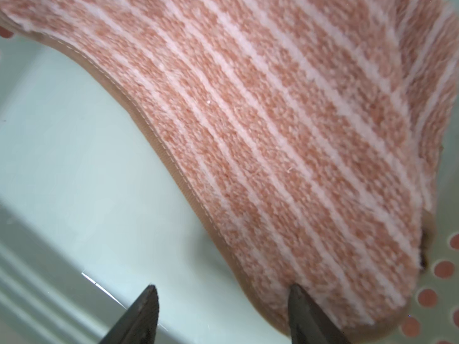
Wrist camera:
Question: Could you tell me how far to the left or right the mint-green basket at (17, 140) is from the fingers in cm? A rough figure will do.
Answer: left: 12

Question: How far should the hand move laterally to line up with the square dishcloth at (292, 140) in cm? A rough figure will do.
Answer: right: 3

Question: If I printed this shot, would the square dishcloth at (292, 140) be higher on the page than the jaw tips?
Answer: yes

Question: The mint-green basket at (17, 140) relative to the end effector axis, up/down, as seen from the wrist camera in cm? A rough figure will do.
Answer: up: 5

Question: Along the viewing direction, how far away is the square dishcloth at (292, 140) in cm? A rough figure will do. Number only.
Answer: 10

